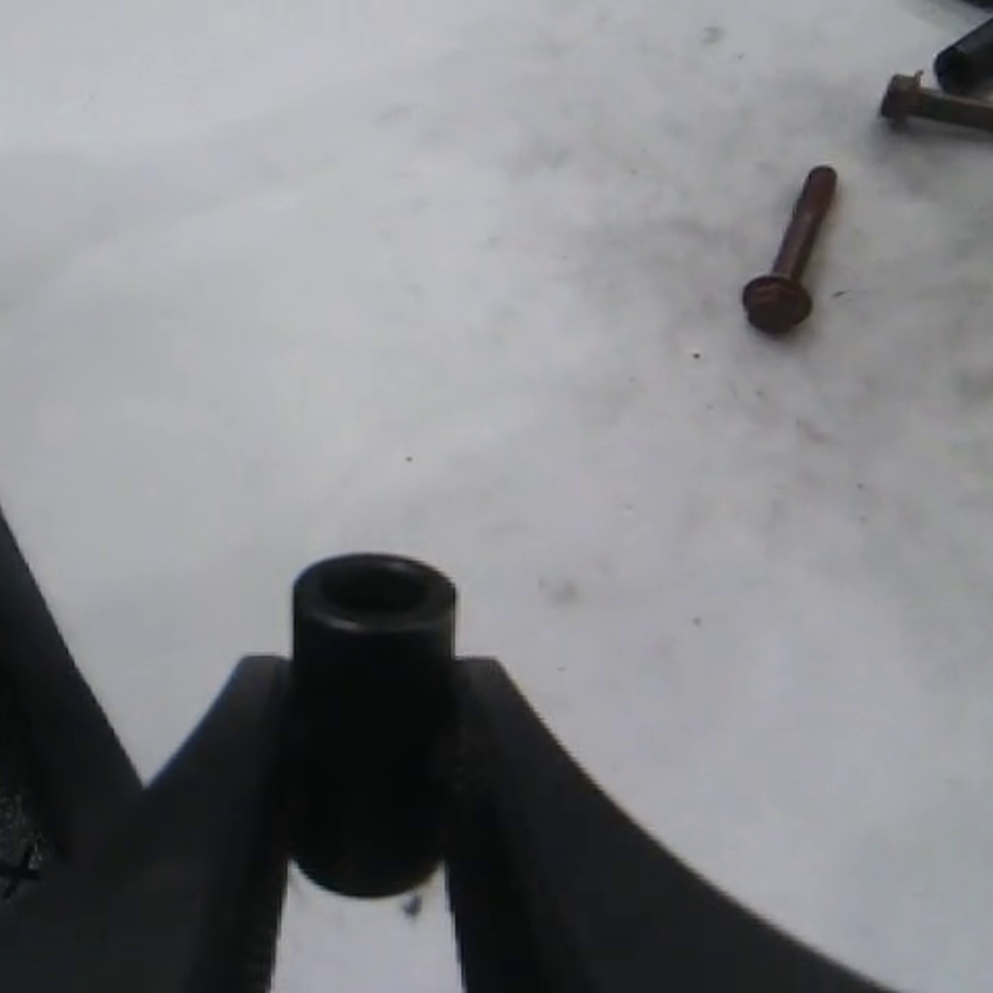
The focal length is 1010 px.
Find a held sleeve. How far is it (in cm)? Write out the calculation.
Location: (373, 714)
Edge pixels: (373, 555), (373, 896)
Apparent size = 896 − 555 = 341 px
Actual size ≈ 3.7 cm
Distance = focal length × actual size / apparent size = 1010 × 3.7 / 341 = 11.0 cm
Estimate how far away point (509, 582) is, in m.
0.29
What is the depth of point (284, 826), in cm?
10.6
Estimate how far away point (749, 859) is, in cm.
23.7
